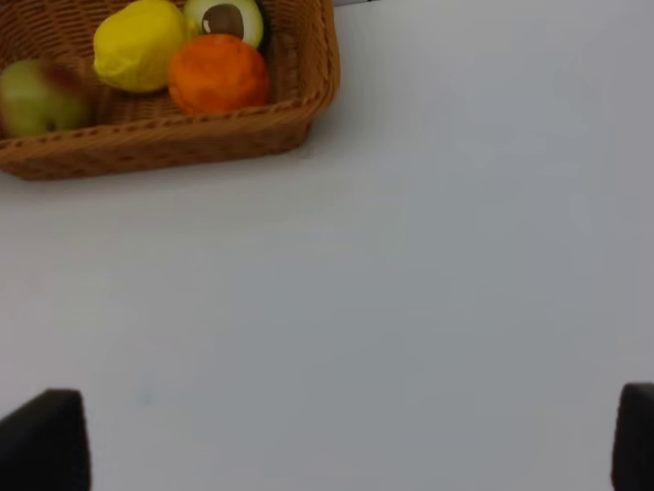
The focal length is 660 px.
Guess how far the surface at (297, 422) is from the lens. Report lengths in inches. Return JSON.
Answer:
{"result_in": 15.4}
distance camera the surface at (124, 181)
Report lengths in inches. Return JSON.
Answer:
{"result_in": 20.4}
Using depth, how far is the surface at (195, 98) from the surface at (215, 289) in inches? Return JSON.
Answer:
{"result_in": 5.5}
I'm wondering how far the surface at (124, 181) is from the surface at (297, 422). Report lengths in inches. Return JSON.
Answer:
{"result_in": 9.6}
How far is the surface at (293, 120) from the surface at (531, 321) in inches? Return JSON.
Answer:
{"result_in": 8.0}
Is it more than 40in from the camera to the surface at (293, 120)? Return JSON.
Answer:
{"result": false}
